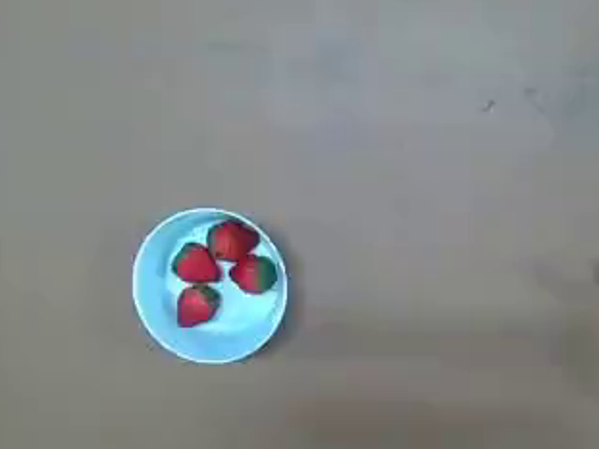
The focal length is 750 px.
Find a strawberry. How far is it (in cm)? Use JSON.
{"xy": [255, 274], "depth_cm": 57.3}
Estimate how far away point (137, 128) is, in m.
0.597
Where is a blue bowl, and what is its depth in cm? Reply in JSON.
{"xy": [247, 320], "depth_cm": 60.2}
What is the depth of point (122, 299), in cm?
61.8
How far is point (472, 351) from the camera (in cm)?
61.6
